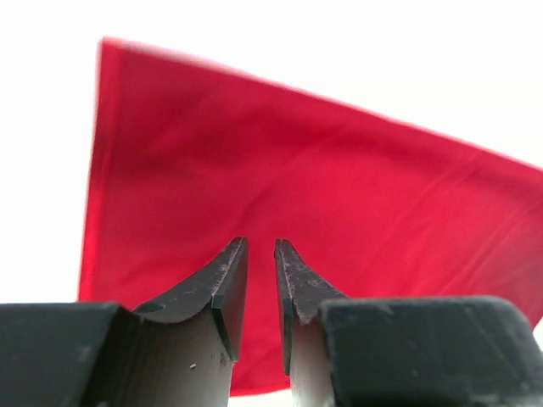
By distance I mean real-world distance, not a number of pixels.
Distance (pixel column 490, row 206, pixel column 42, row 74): 298 mm
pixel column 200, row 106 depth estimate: 154 mm
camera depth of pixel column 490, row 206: 258 mm
